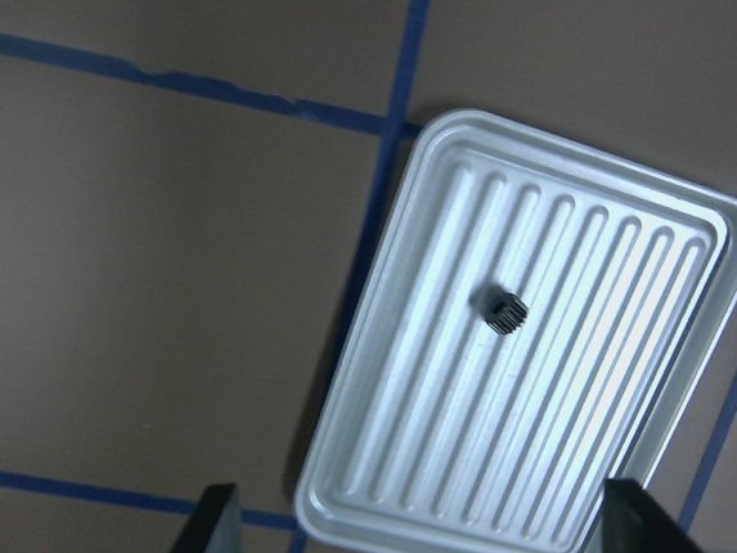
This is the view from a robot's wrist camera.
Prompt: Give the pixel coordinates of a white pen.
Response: This photo doesn't show any white pen.

Prompt: What's the length of the vector from the spot at pixel (293,178) to the ribbed silvery tray at pixel (385,396)?
Response: 13.3 cm

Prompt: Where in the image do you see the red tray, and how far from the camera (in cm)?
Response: I don't see a red tray.

Prompt: please estimate depth for the spot at pixel (107,391)
Response: 33.6 cm

